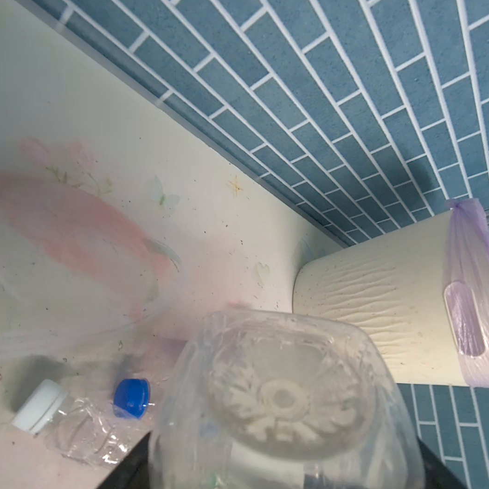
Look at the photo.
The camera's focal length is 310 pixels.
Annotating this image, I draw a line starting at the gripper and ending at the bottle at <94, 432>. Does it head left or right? Left.
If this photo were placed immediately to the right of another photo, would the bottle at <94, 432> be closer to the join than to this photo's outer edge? Yes.
